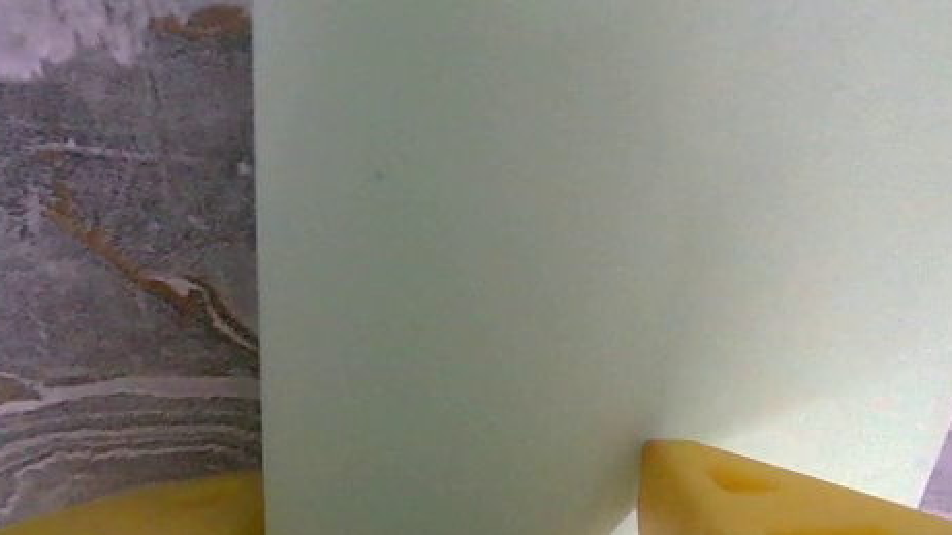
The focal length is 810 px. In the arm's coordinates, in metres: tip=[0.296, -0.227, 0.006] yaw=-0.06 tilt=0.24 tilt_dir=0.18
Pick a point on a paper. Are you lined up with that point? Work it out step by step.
Paper: at (643, 58)
Going straight down, the gripper lands at: (457, 488)
Gap right in the picture ≈ 0.017 m
Gap up in the picture ≈ 0.050 m
Picture right, in the arm's axes = (cos(yaw), sin(yaw)) = (cos(-0.06), sin(-0.06)) = (0.998, -0.060)
Picture up, in the arm's axes = (-sin(yaw), cos(yaw)) = (0.060, 0.998)
Move = gap right × picture right + gap up × picture up = 0.017 × (0.998, -0.060) + 0.050 × (0.060, 0.998) = (0.020, 0.049) m
Target = tip + move = (0.296, -0.227) + (0.020, 0.049) = (0.316, -0.178) m
Distance to move = √(0.020² + 0.049²) = 0.053 m
Lined up (within 0.02 m)? 0.053 ≥ 0.02, so no
